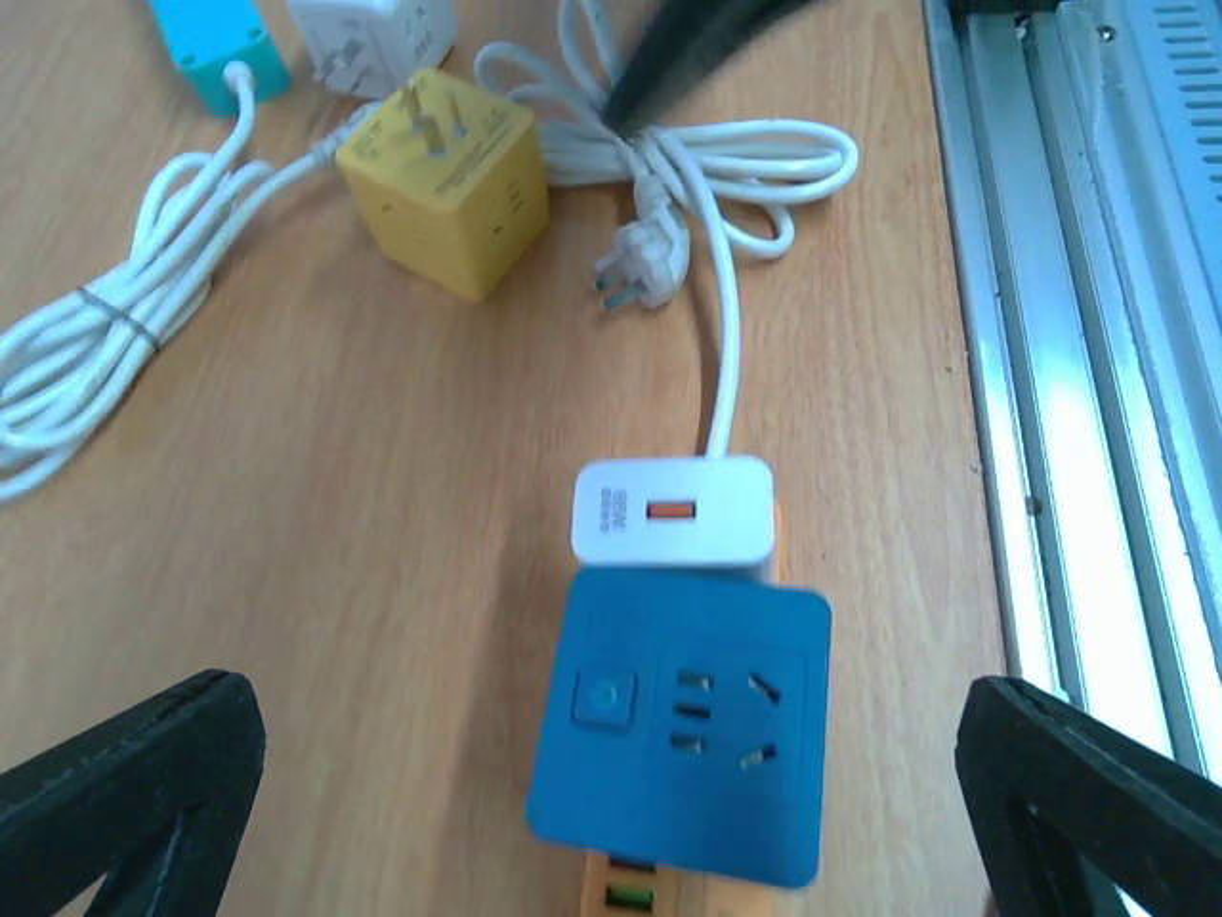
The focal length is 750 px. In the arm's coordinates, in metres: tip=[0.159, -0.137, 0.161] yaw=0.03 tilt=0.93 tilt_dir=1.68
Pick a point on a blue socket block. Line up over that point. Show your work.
Blue socket block: pixel (684, 736)
Where the gripper would land: (647, 763)
Gap right in the image ≈ 0.007 m
Gap up in the image ≈ 0.006 m
Image right, in the arm's axes = (cos(yaw), sin(yaw)) = (cos(0.03), sin(0.03)) = (1.000, 0.030)
Image up, in the arm's axes = (-sin(yaw), cos(yaw)) = (-0.030, 1.000)
Move = gap right × image right + gap up × image up = 0.007 × (1.000, 0.030) + 0.006 × (-0.030, 1.000) = (0.007, 0.006) m
Target = tip + move = (0.159, -0.137) + (0.007, 0.006) = (0.166, -0.131) m
Distance to move = √(0.007² + 0.006²) = 0.009 m
Already lined up (within 0.02 m)? 0.009 < 0.02, so yes
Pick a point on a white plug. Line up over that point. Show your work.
White plug: pixel (673, 512)
Where the gripper would land: (647, 763)
Gap right in the image ≈ 0.007 m
Gap up in the image ≈ 0.059 m
Image right, in the arm's axes = (cos(yaw), sin(yaw)) = (cos(0.03), sin(0.03)) = (1.000, 0.030)
Image up, in the arm's axes = (-sin(yaw), cos(yaw)) = (-0.030, 1.000)
Move = gap right × image right + gap up × image up = 0.007 × (1.000, 0.030) + 0.059 × (-0.030, 1.000) = (0.005, 0.059) m
Target = tip + move = (0.159, -0.137) + (0.005, 0.059) = (0.164, -0.078) m
Distance to move = √(0.005² + 0.059²) = 0.059 m
Already lined up (within 0.02 m)? 0.059 ≥ 0.02, so no
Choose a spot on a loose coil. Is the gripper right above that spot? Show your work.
Loose coil: pixel (745, 163)
Where the gripper would land: (647, 763)
Gap right in the image ≈ 0.040 m
Gap up in the image ≈ 0.240 m
Image right, in the arm's axes = (cos(yaw), sin(yaw)) = (cos(0.03), sin(0.03)) = (1.000, 0.030)
Image up, in the arm's axes = (-sin(yaw), cos(yaw)) = (-0.030, 1.000)
Move = gap right × image right + gap up × image up = 0.040 × (1.000, 0.030) + 0.240 × (-0.030, 1.000) = (0.033, 0.241) m
Target = tip + move = (0.159, -0.137) + (0.033, 0.241) = (0.192, 0.104) m
Distance to move = √(0.033² + 0.241²) = 0.243 m
Lined up (within 0.02 m)? 0.243 ≥ 0.02, so no
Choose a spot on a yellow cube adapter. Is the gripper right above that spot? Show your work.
Yellow cube adapter: pixel (443, 182)
Where the gripper would land: (647, 763)
Gap right in the image ≈ -0.076 m
Gap up in the image ≈ 0.204 m
Image right, in the arm's axes = (cos(yaw), sin(yaw)) = (cos(0.03), sin(0.03)) = (1.000, 0.030)
Image up, in the arm's axes = (-sin(yaw), cos(yaw)) = (-0.030, 1.000)
Move = gap right × image right + gap up × image up = -0.076 × (1.000, 0.030) + 0.204 × (-0.030, 1.000) = (-0.082, 0.202) m
Target = tip + move = (0.159, -0.137) + (-0.082, 0.202) = (0.077, 0.065) m
Distance to move = √((-0.082)² + 0.202²) = 0.218 m
Lined up (within 0.02 m)? 0.218 ≥ 0.02, so no
